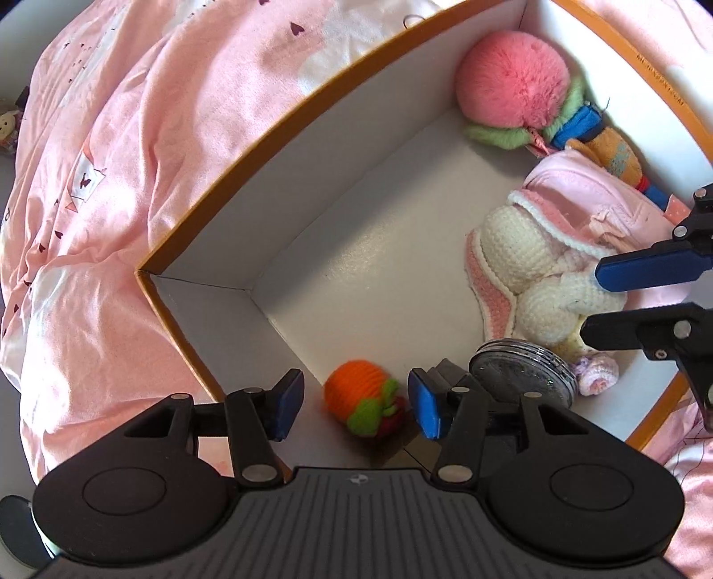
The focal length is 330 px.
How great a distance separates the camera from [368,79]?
13.8cm

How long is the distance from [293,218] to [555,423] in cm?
18.7

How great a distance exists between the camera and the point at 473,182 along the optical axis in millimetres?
224

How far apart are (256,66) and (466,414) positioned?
0.940 ft

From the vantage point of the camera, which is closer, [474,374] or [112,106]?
[474,374]

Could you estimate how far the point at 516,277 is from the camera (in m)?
0.18

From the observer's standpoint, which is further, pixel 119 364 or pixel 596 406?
pixel 119 364

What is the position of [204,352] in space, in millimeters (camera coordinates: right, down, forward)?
(-69, 24, 138)

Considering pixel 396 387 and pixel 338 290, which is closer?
pixel 396 387

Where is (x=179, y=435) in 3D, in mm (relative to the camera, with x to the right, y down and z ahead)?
(-45, 34, 70)

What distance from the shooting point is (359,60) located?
124mm

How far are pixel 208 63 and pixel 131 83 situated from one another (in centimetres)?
13.7

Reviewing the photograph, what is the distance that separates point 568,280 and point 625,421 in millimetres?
81

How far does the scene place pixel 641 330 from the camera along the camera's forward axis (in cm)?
8.5

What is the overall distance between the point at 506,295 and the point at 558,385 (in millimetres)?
64

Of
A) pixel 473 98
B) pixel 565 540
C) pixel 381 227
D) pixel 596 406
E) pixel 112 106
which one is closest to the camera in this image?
pixel 565 540

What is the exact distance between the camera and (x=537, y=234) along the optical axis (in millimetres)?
166

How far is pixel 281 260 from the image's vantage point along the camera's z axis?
0.24 metres

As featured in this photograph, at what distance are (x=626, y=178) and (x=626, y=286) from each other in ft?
0.32

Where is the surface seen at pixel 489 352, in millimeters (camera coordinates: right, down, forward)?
(74, 30, 175)

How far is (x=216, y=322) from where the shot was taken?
0.553 ft

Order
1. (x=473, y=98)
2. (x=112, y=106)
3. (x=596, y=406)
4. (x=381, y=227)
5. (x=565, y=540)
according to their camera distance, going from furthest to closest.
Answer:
(x=112, y=106)
(x=381, y=227)
(x=473, y=98)
(x=596, y=406)
(x=565, y=540)

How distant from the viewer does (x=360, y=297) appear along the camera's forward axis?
0.23 m
